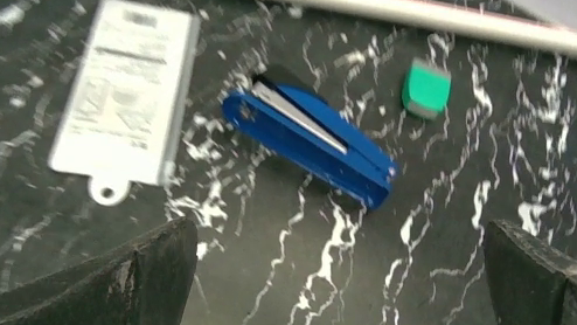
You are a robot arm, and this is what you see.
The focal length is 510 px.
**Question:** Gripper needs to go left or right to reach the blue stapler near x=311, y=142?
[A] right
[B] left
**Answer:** B

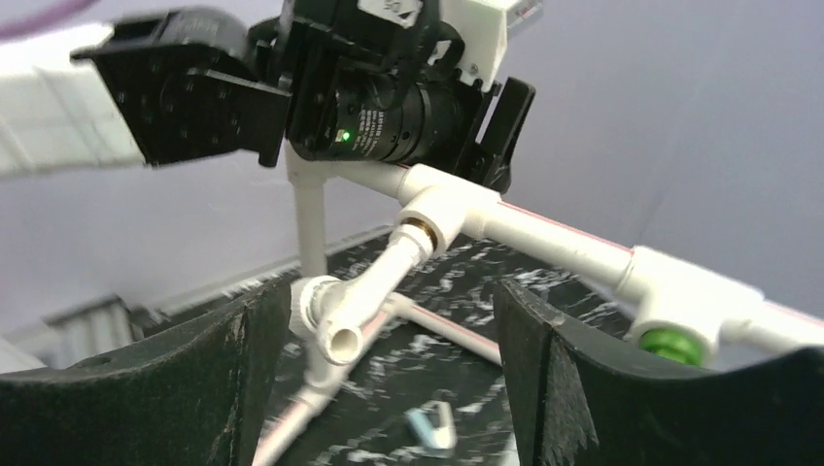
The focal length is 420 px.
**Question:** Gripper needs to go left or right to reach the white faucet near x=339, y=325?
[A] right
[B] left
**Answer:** B

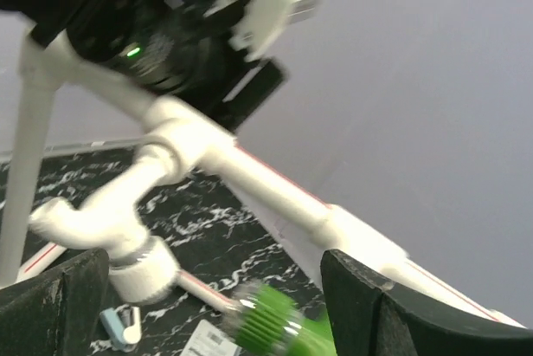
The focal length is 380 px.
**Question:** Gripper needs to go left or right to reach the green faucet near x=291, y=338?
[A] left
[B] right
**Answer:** B

